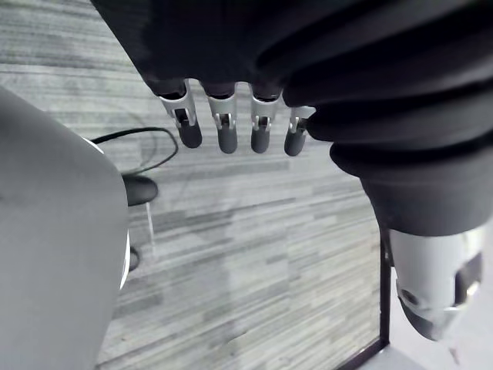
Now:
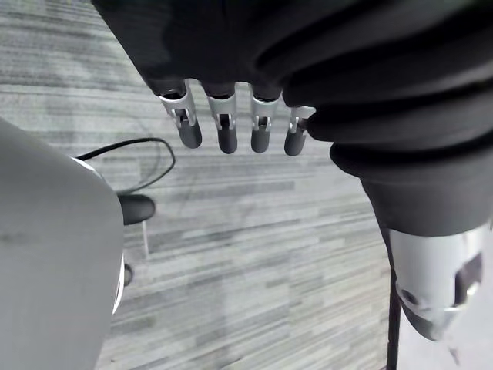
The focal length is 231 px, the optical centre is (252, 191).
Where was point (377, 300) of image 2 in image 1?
[368, 273]
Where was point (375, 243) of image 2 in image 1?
[365, 220]
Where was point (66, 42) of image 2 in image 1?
[62, 20]
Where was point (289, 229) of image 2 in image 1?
[286, 207]
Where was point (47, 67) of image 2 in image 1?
[43, 47]
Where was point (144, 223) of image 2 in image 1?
[148, 204]
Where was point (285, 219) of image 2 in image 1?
[282, 197]
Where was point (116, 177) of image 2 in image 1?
[118, 158]
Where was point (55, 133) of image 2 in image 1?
[55, 113]
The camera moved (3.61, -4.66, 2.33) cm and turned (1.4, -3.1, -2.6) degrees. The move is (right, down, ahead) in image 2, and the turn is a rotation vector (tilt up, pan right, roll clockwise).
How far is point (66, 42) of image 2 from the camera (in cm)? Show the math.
Same point in image 1: (62, 20)
Lens distortion: small
With the camera's turn undone = (62, 20) rotated by (-1.4, 3.1, 2.6) degrees = (92, 28)
Shift in x = 92 - 66 = 26 px
Pixels from centre = 92 - 252 = -160 px
Depth = (focal length * move right - pixels from centre * move ahead) / shift = (231 * 3.61 - (-160) * 2.33) / 26 = (833.91 - (-372.8)) / 26 = 1206.71 / 26 = 46.4 cm
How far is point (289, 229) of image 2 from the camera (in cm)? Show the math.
Same point in image 1: (286, 207)
Lens distortion: small
With the camera's turn undone = (286, 207) rotated by (-1.4, 3.1, 2.6) degrees = (298, 215)
Shift in y = 215 - 229 = -14 px
Pixels from centre = 215 - 191 = 24 px
Depth = (focal length * move down - pixels from centre * move ahead) / shift = (231 * (-4.66) - 24 * 2.33) / (-14) = (-1076.46 - 55.92) / (-14) = -1132.38 / (-14) = 80.9 cm
